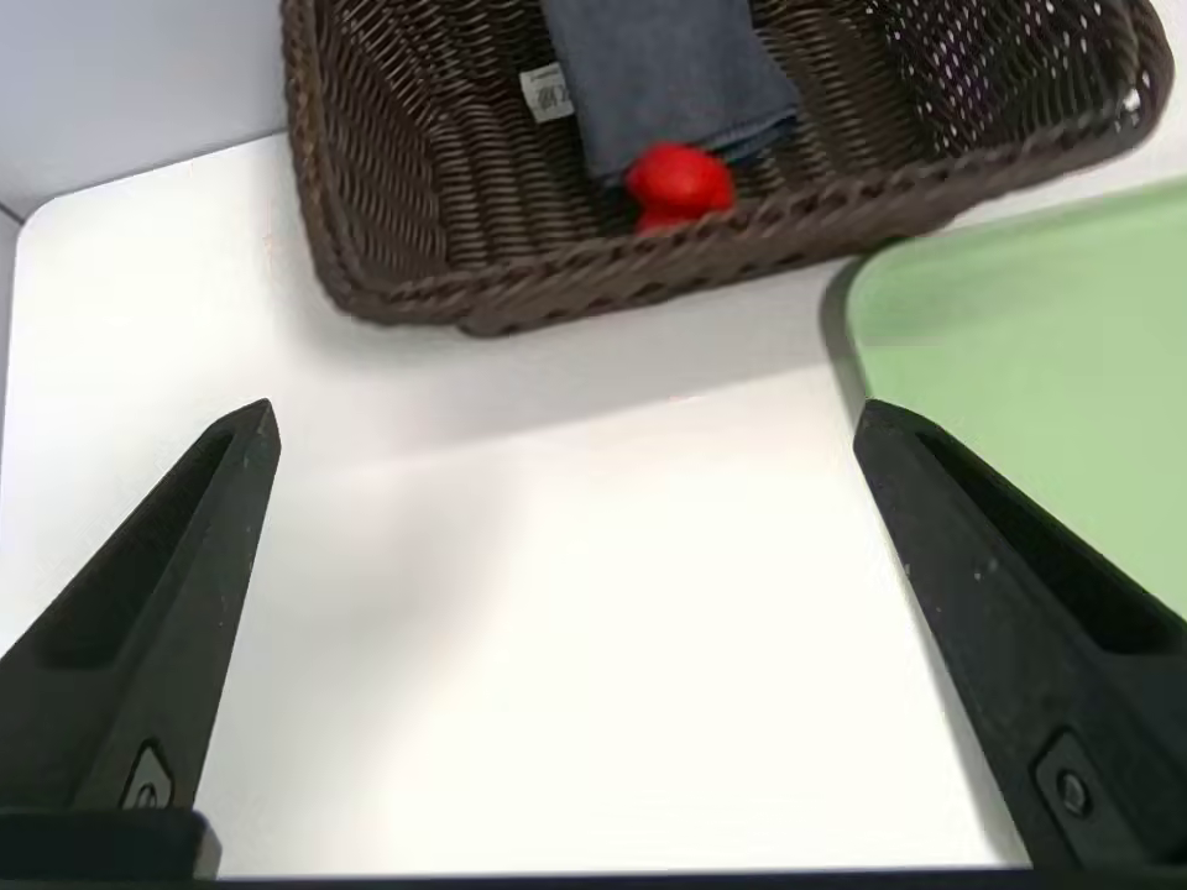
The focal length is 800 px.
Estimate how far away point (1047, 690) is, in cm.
8.1
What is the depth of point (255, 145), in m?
0.463
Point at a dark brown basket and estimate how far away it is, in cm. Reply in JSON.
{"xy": [584, 267], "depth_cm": 27.8}
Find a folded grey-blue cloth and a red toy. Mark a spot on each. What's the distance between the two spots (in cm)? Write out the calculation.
Folded grey-blue cloth: at (663, 74), depth ≈ 33.7 cm
Red toy: at (678, 184), depth ≈ 32.6 cm
Difference across the image ≈ 5.1 cm
Depth difference = 33.7 − 32.6 = 1.1 cm
Straight-line distance = √(difference across the image² + depth difference²) = √(5.1² + 1.1²) = 5.2 cm
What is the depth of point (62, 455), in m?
0.422
